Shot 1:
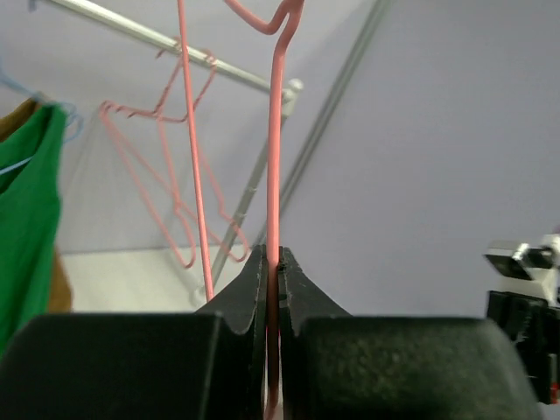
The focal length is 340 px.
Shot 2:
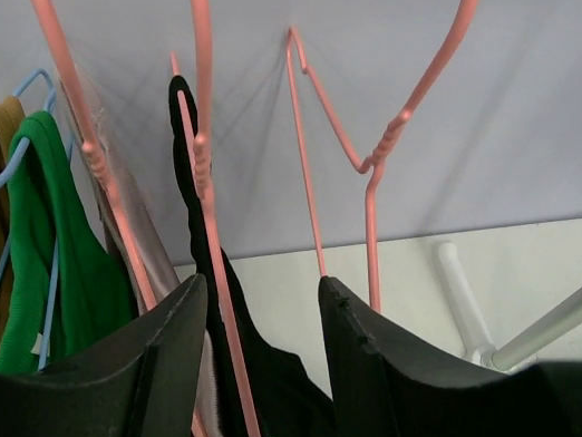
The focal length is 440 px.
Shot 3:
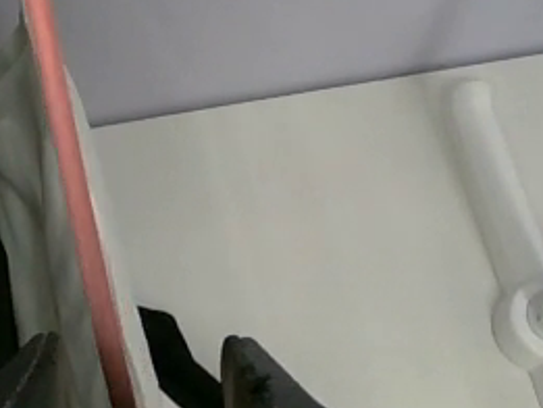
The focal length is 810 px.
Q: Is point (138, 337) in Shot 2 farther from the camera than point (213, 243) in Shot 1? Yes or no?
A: No.
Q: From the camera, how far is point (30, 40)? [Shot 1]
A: Approx. 50.5 cm.
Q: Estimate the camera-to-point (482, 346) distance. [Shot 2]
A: Approx. 55.3 cm.
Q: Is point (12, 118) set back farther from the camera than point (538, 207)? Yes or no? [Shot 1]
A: No.
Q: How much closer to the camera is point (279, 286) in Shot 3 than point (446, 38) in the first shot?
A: 27.3 cm.
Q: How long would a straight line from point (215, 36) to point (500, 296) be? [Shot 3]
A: Approx. 25.7 cm.
